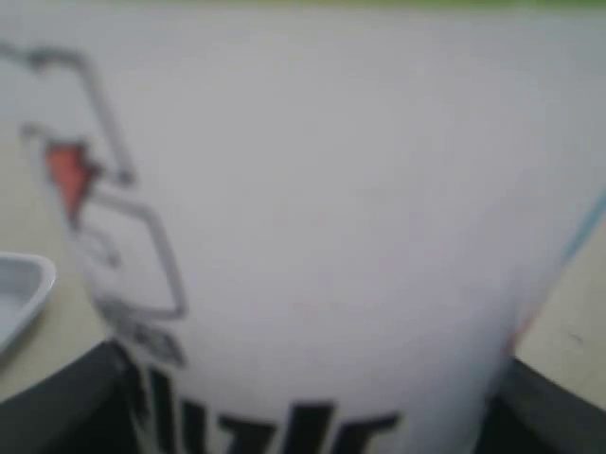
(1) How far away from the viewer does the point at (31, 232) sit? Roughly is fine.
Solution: Roughly 28 centimeters
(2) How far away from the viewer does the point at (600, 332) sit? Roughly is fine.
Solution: Roughly 16 centimeters
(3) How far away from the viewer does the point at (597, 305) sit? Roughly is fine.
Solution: Roughly 17 centimeters
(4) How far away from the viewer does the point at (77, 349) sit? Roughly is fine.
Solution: Roughly 20 centimeters
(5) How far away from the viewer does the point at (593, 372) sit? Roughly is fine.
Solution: Roughly 15 centimeters
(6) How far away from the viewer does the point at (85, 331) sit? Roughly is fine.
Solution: Roughly 21 centimeters
